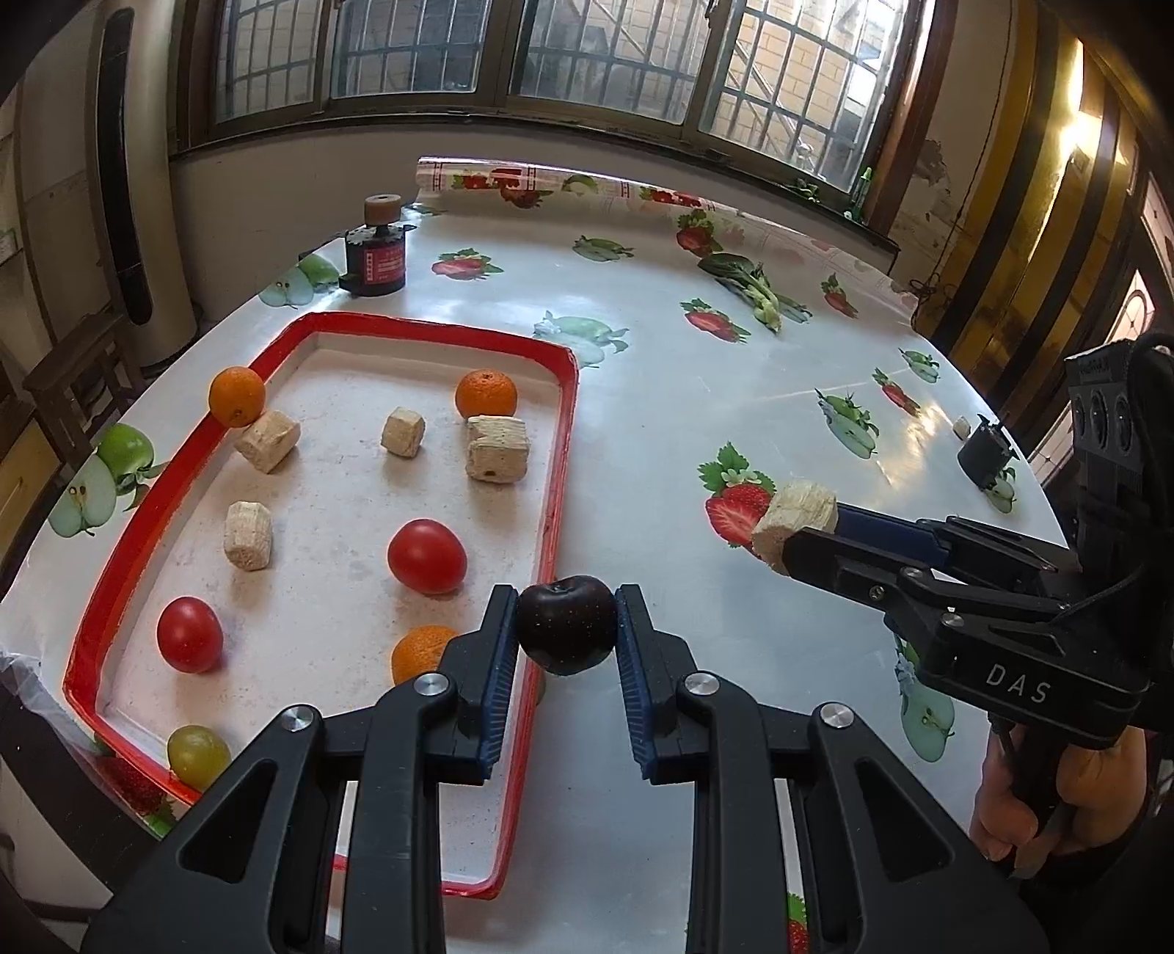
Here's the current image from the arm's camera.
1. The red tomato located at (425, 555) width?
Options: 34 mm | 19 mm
34 mm
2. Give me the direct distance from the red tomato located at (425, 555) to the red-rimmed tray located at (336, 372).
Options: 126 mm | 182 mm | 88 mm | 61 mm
182 mm
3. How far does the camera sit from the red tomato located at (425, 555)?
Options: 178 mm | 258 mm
178 mm
